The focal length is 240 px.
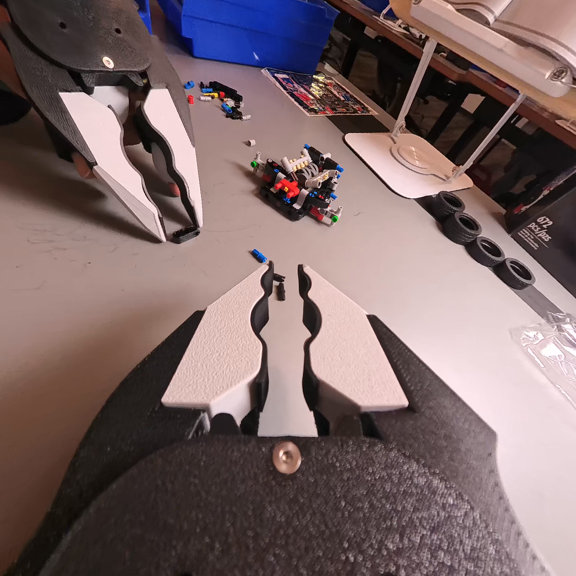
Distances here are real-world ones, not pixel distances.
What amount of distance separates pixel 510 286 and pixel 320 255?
258 millimetres

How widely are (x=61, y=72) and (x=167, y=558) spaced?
0.769 ft

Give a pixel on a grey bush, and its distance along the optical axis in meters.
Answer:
[251,142], 0.316 meters

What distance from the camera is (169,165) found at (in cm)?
19.5

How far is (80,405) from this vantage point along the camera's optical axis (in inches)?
5.34

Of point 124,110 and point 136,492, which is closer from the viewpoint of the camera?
point 136,492

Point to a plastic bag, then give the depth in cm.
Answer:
[551, 349], 25.2 cm

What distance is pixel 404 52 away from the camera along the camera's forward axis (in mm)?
1481

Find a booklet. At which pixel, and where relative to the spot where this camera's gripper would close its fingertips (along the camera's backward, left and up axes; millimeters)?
[318, 93], offset (-338, -61, 380)

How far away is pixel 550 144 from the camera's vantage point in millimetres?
1167

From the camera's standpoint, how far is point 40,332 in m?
0.149

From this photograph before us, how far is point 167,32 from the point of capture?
1.484 ft

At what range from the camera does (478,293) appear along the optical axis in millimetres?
283

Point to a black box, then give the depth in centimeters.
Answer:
(545,224), 34.4 centimeters

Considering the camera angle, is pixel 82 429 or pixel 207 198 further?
pixel 207 198

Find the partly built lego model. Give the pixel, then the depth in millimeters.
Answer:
[299,187], 263 millimeters

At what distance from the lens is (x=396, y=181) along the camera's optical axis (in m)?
0.372

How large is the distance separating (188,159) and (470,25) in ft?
1.149

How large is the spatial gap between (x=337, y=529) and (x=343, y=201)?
12.43 inches

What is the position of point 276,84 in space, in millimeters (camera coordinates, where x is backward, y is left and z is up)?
(-457, 21, 384)

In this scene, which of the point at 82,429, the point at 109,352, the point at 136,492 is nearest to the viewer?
the point at 136,492

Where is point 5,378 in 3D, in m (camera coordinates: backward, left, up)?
(-0.133, 0.156, -0.050)

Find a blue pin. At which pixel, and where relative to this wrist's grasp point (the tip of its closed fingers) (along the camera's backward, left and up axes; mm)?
(258,255), offset (-68, 27, 16)
